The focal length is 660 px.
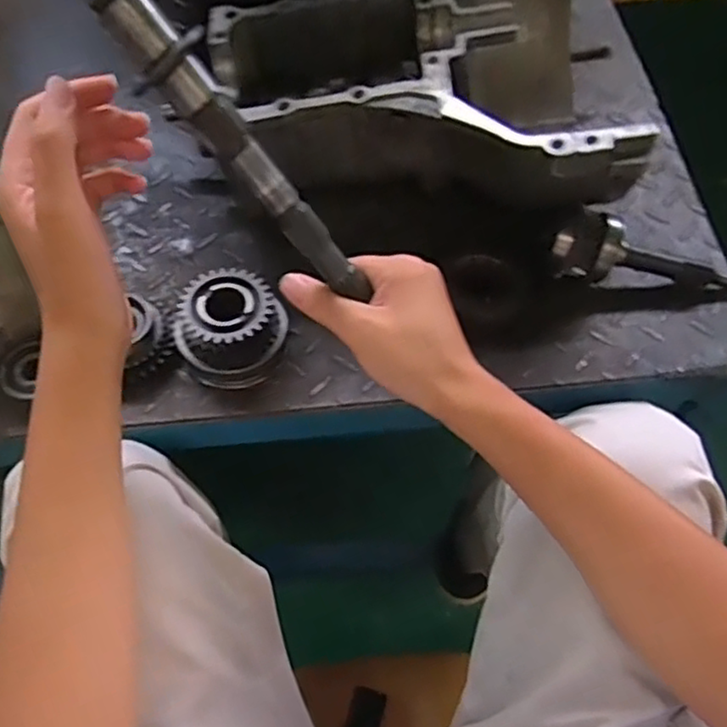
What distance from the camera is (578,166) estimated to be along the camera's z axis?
0.45 m

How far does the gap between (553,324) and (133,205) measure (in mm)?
369

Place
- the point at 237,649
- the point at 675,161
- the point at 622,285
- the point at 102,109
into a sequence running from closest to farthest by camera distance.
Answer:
the point at 102,109 < the point at 237,649 < the point at 622,285 < the point at 675,161

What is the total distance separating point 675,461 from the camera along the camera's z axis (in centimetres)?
40.4

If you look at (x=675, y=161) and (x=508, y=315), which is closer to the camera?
(x=508, y=315)

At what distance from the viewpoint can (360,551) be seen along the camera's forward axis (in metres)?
0.99

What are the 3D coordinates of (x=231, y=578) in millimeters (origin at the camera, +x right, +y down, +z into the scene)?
(-90, 146, 425)

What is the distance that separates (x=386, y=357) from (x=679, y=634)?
21.4cm

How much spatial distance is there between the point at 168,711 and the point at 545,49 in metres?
0.62

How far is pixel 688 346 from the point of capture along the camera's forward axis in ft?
1.72

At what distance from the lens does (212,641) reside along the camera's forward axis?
0.38 m

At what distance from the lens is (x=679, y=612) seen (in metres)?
0.33

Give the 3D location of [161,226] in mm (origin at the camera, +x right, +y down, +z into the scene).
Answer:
(-173, -111, 584)

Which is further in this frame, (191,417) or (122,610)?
(191,417)

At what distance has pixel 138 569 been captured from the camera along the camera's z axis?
35.6 cm

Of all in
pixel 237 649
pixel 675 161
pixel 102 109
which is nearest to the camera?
pixel 102 109

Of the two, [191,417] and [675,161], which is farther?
[675,161]

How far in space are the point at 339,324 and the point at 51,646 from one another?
0.23m

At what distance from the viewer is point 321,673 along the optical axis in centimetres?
62.0

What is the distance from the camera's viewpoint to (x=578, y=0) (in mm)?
763

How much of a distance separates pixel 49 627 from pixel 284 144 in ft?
1.23

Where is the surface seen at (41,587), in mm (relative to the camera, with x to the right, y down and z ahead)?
(-163, 114, 315)

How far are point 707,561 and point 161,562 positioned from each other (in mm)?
296
